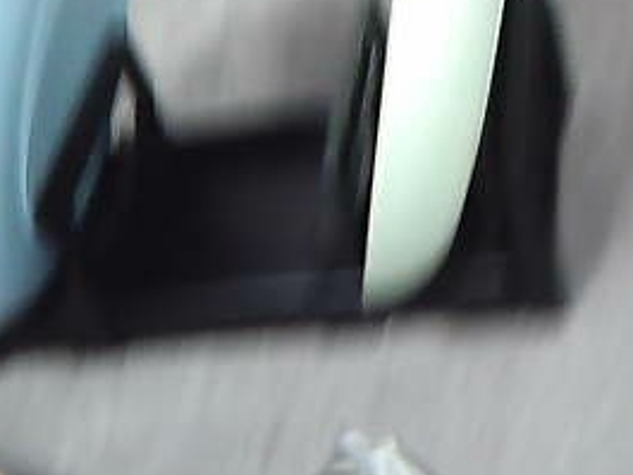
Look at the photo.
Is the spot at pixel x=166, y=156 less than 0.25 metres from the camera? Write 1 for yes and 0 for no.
0
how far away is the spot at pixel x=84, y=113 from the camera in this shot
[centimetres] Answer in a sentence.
In this image, the depth of the spot at pixel x=84, y=113 is roughly 42.6 centimetres.
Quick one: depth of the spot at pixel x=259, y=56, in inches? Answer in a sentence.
The spot at pixel x=259, y=56 appears at a camera distance of 21.7 inches.
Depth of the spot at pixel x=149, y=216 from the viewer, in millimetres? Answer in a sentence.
Along the camera's viewing axis, the spot at pixel x=149, y=216 is 467 millimetres out.
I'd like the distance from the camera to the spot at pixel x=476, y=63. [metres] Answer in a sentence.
The spot at pixel x=476, y=63 appears at a camera distance of 0.285 metres.
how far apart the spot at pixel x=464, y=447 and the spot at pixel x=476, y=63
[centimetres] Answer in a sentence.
The segment joining the spot at pixel x=464, y=447 and the spot at pixel x=476, y=63 has a length of 13.4 centimetres.
